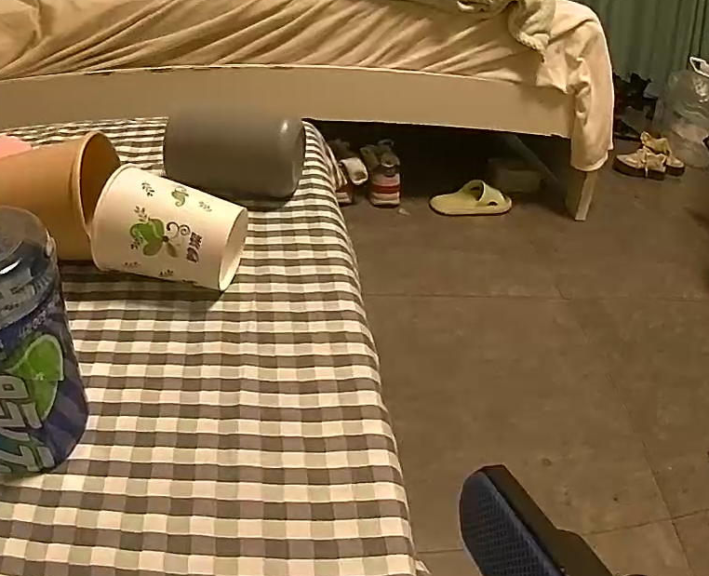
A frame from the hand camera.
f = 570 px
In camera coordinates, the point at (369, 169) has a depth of 152.1 cm.
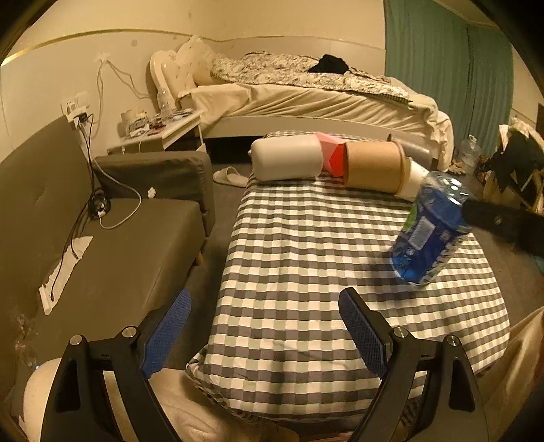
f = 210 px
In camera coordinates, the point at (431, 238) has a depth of 14.4 cm.
